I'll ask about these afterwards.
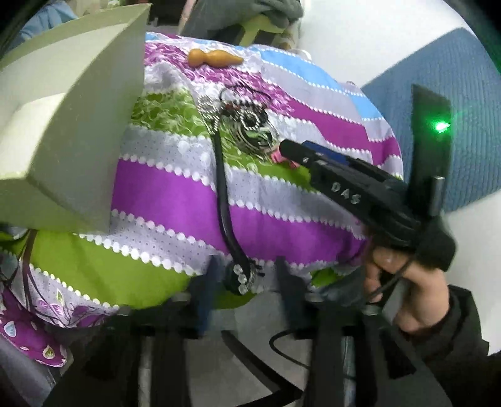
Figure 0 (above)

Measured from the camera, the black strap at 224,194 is 0.158 m away.
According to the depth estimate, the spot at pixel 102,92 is 0.070 m from the camera.
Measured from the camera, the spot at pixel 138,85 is 0.150 m away.
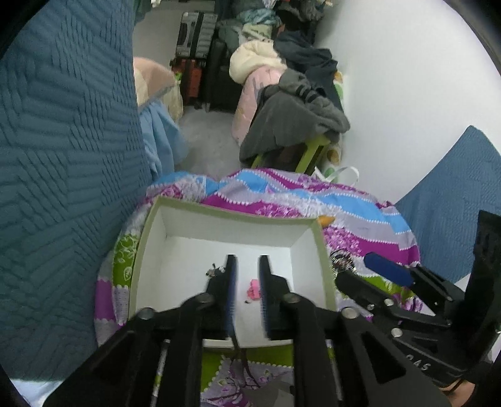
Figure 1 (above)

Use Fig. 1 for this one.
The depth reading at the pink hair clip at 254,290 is 0.299 m.
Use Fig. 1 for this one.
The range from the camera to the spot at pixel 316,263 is 0.274 m.
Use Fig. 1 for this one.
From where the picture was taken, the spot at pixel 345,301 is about 0.328 m away.
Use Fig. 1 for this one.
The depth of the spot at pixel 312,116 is 0.647 m.
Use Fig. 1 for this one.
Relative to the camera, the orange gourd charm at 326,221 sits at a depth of 0.412 m.
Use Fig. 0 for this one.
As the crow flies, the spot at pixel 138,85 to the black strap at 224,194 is 0.154 m.
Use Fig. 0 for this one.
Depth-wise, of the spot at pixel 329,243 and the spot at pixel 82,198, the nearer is the spot at pixel 82,198.
